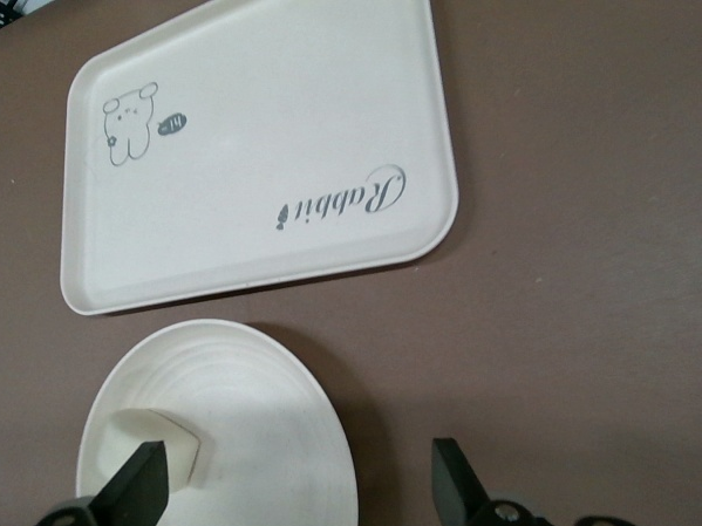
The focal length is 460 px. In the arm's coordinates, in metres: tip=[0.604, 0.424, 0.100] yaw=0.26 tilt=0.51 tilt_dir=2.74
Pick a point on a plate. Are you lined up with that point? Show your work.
Plate: at (268, 494)
Going straight down, the gripper lands at: (380, 419)
Offset right in the image ≈ -0.069 m
Offset up in the image ≈ -0.045 m
Image right, in the arm's axes = (cos(yaw), sin(yaw)) = (cos(0.26), sin(0.26)) = (0.966, 0.257)
Image up, in the arm's axes = (-sin(yaw), cos(yaw)) = (-0.257, 0.966)
Move = offset right * image right + offset up * image up = -0.069 * (0.966, 0.257) + (-0.045) * (-0.257, 0.966) = (-0.055, -0.061) m
New position = tip + move = (0.604, 0.424) + (-0.055, -0.061) = (0.549, 0.363) m
Distance to move = sqrt((-0.055)^2 + (-0.061)^2) = 0.082 m
Lined up (within 0.02 m)? 0.082 >= 0.02, so no
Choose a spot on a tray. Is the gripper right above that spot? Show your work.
Tray: at (258, 141)
Going straight down, the gripper lands at: (380, 419)
Offset right in the image ≈ -0.077 m
Offset up in the image ≈ 0.182 m
Image right, in the arm's axes = (cos(yaw), sin(yaw)) = (cos(0.26), sin(0.26)) = (0.966, 0.257)
Image up, in the arm's axes = (-sin(yaw), cos(yaw)) = (-0.257, 0.966)
Move = offset right * image right + offset up * image up = -0.077 * (0.966, 0.257) + 0.182 * (-0.257, 0.966) = (-0.121, 0.156) m
New position = tip + move = (0.604, 0.424) + (-0.121, 0.156) = (0.483, 0.580) m
Distance to move = sqrt((-0.121)^2 + 0.156^2) = 0.197 m
Lined up (within 0.02 m)? 0.197 >= 0.02, so no
